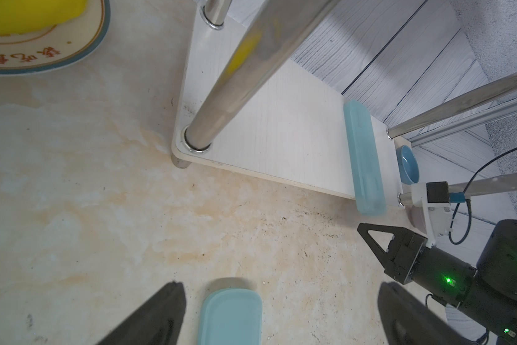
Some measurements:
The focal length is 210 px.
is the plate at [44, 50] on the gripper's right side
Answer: No.
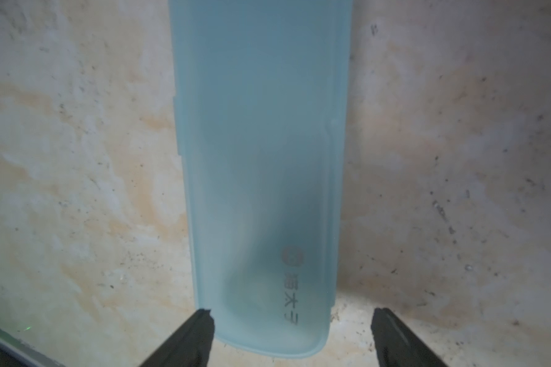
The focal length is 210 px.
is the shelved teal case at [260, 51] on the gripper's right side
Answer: No.
